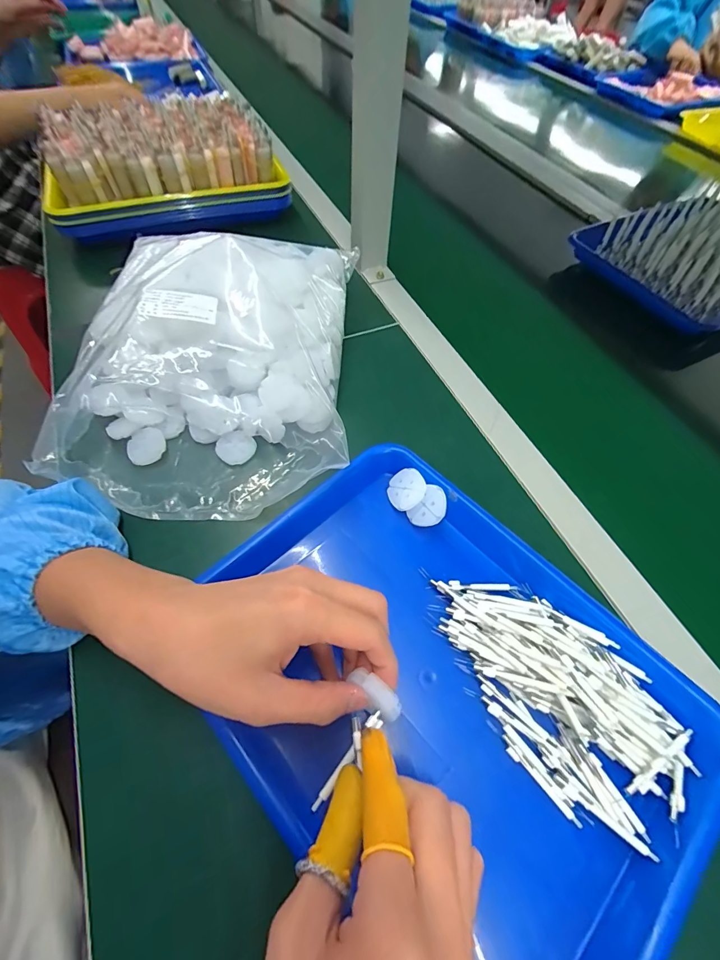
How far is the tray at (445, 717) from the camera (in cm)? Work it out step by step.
Endpoints: (209, 569), (671, 947)
Physical size ≈ 41.2 cm
Apparent size = √((671 − 209)² + (947 − 569)²) = 597 px
Focal length ≈ 400 px
Depth = focal length × physical size ÷ apparent size = 400 × 41.2 ÷ 597 = 27.6 cm
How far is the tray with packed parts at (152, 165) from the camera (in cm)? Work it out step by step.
Endpoints: (41, 202), (285, 171)
Physical size ≈ 40.8 cm
Apparent size = √((285 − 41)² + (202 − 171)²) = 246 px
Depth = focal length × physical size ÷ apparent size = 400 × 40.8 ÷ 246 = 66.3 cm
